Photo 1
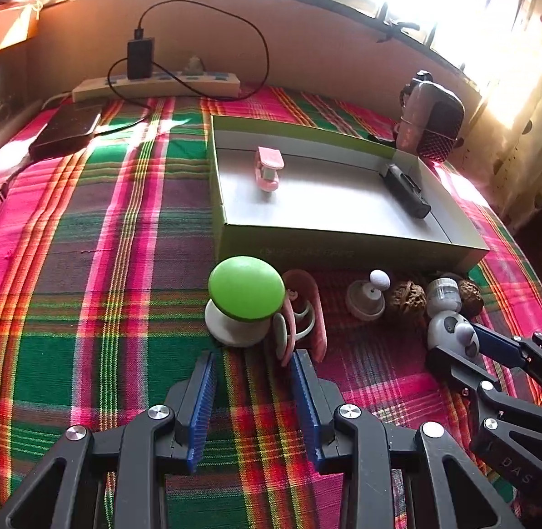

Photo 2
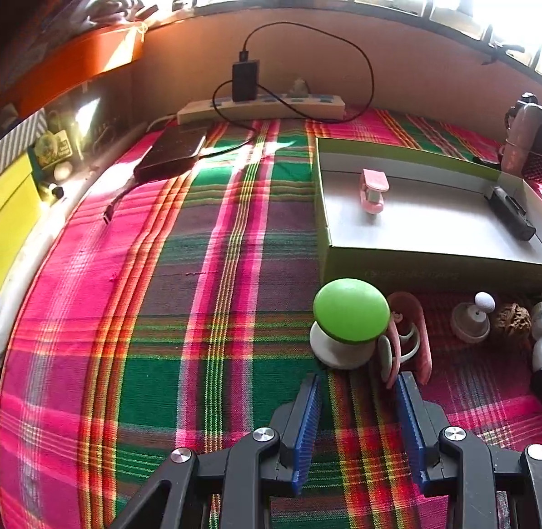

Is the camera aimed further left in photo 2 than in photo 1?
Yes.
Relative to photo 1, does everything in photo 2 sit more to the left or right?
Right.
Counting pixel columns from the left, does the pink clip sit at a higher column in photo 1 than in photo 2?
No.
